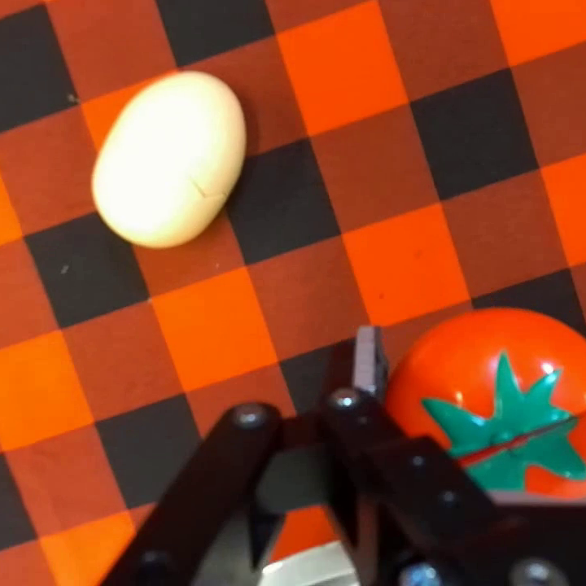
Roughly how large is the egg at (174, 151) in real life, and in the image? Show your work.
Physical size ≈ 6.5 cm
Edge pixels: (126, 239), (216, 78)
Size in pixels = √((216 − 126)² + (239 − 78)²) = 184 px
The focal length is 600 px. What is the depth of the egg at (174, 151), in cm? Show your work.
Distance = focal length × physical size / size in pixels = 600 × 6.5 / 184 = 21.2 cm
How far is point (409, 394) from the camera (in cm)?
14.8
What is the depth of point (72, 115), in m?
0.241
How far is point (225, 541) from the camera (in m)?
0.087
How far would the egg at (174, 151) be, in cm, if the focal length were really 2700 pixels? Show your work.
Distance = focal length × physical size / size in pixels = 2700 × 6.5 / 184 = 95.4 cm
